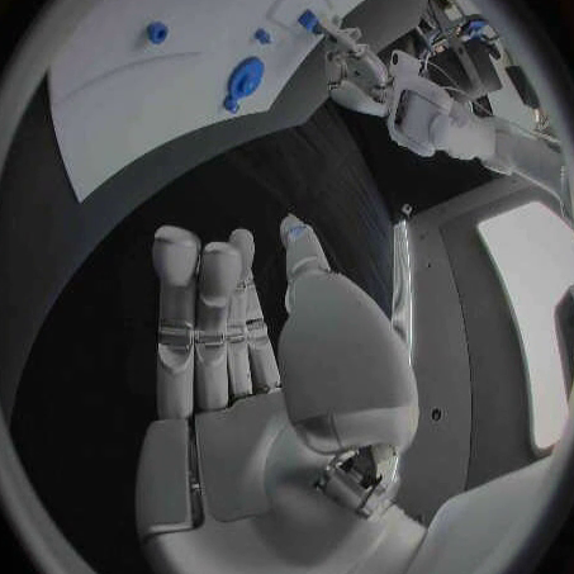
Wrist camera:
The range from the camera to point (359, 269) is 1.49 m.
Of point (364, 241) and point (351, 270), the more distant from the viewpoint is point (364, 241).
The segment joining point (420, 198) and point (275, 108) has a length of 3.57 m.
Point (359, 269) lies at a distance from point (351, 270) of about 0.17 m.
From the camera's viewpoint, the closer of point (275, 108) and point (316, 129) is point (275, 108).
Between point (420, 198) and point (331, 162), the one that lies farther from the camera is point (420, 198).
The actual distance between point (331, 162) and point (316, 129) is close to 0.30 m.
